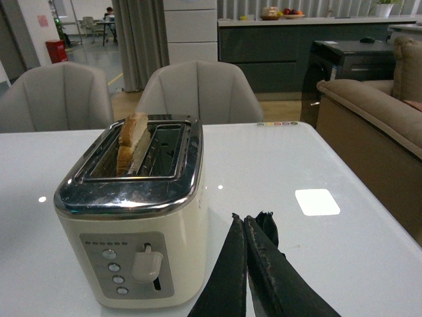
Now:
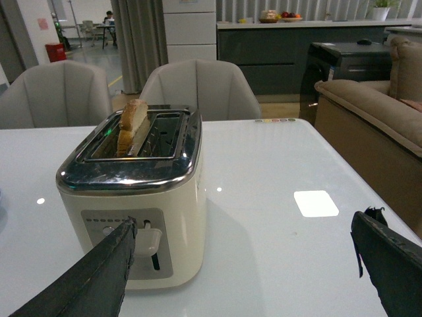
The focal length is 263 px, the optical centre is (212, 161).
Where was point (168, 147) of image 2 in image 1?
[169, 160]
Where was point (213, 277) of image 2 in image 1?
hidden
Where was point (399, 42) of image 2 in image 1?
[403, 41]
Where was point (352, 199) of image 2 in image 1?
[356, 208]
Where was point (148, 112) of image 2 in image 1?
[149, 123]
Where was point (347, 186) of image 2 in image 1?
[350, 195]
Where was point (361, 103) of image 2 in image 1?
[364, 104]
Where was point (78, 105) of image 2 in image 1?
[78, 107]
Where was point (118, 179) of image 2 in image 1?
[118, 202]
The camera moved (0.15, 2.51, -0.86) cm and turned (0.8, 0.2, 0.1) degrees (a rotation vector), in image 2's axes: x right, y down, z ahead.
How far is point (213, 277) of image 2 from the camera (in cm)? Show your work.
Same point in image 1: hidden, so can't triangulate
Estimated depth ≈ 37.9 cm
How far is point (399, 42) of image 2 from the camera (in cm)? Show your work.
Same point in image 1: (403, 41)
Lens distortion: small
Without the rotation = (403, 41) rotated by (-0.8, -0.2, -0.1) degrees = (400, 45)
Disparity in y = 45 - 42 = 3 px, too small to triangulate
Estimated depth ≈ 161.0 cm
